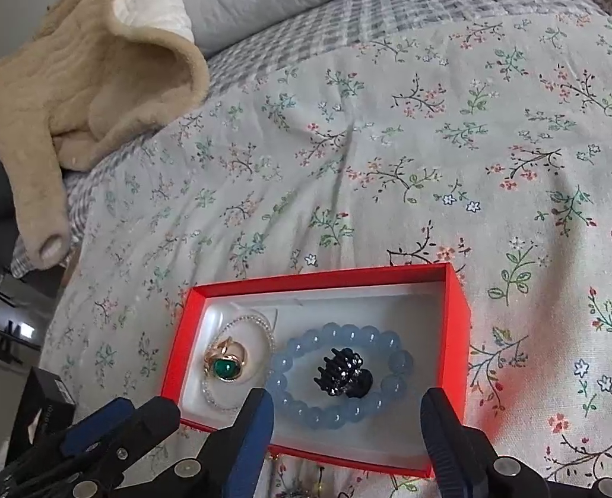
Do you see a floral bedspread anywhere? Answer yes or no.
yes

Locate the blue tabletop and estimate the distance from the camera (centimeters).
I can't tell, because I don't see any blue tabletop.

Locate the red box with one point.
(x=454, y=314)

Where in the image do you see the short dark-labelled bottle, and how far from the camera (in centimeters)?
No short dark-labelled bottle in view, so I can't say.

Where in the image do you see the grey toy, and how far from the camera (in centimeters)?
I can't see the grey toy here.

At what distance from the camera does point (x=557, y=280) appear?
17.3 centimetres

